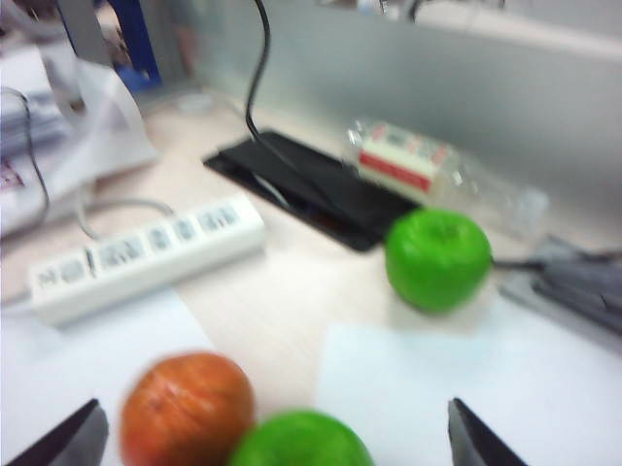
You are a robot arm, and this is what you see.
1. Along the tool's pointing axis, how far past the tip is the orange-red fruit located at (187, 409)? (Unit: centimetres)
approx. 8.7 centimetres
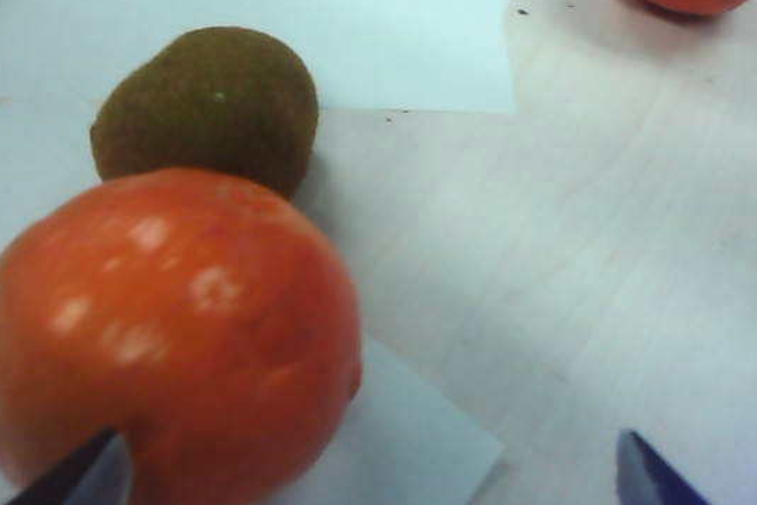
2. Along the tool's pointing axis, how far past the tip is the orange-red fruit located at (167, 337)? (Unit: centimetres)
approx. 1.5 centimetres
